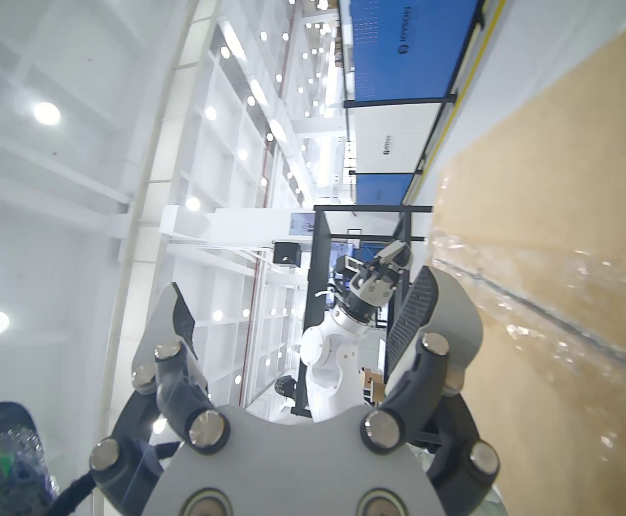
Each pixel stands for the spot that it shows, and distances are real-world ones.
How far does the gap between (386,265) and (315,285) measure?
496mm

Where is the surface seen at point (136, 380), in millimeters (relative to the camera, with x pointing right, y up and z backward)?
(-53, -39, -72)

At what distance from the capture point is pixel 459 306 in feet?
0.268

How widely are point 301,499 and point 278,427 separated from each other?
15 mm

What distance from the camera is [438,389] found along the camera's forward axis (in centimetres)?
6.7

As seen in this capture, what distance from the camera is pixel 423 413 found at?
0.205 feet

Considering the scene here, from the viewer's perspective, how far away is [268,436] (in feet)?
0.180

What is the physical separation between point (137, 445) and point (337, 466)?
0.054 metres

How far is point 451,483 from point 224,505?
55mm

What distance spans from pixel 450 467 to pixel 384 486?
0.027m

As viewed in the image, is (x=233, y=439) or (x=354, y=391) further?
(x=354, y=391)

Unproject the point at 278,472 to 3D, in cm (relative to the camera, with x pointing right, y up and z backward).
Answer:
(-0.6, -4.7, -4.9)

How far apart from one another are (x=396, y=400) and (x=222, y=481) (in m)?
0.046

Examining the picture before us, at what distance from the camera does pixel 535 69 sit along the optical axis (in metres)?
1.130

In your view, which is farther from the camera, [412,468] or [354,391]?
[354,391]

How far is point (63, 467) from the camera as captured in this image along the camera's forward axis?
254.0 centimetres

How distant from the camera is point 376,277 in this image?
1.352ft

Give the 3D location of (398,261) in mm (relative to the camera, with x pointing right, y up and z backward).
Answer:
(160, -13, -413)

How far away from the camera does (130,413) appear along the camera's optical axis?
66mm

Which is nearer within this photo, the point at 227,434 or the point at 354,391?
the point at 227,434

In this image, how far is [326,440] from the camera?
55 millimetres
